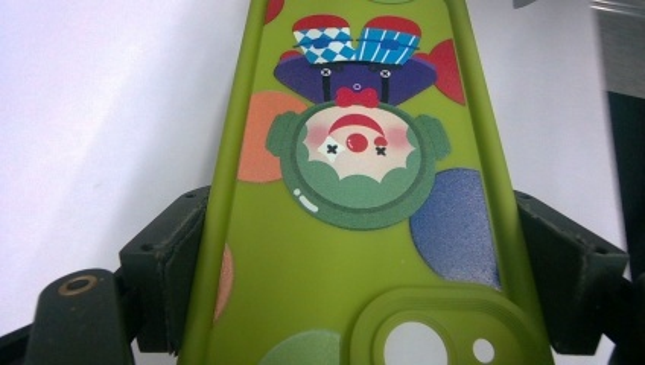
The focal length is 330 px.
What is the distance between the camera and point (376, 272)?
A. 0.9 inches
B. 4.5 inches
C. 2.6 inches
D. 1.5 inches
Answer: C
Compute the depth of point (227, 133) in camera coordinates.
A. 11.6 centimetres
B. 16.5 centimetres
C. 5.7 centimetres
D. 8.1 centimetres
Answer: D
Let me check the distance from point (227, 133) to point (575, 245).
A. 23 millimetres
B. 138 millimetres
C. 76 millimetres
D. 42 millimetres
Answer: C
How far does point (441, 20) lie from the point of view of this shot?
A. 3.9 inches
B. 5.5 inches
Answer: A
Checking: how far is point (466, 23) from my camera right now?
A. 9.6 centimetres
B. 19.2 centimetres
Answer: A
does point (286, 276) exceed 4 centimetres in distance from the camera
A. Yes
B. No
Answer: A
